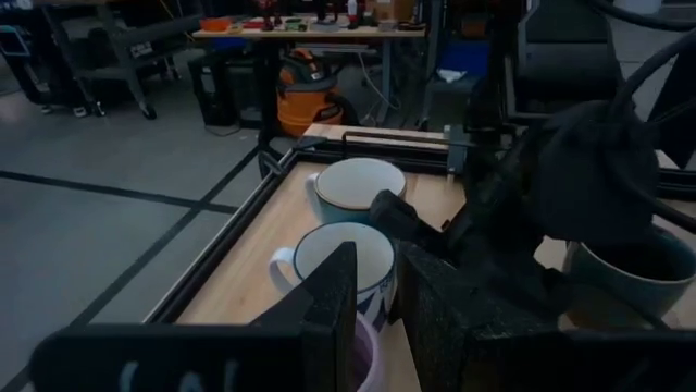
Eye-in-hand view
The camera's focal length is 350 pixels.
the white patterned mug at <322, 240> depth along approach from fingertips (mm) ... 180
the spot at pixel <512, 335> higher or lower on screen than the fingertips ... lower
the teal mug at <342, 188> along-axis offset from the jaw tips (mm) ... 236
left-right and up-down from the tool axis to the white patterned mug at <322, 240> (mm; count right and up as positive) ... -35, -82
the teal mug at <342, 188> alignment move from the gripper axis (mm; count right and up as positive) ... -20, -54
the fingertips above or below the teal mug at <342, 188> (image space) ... below
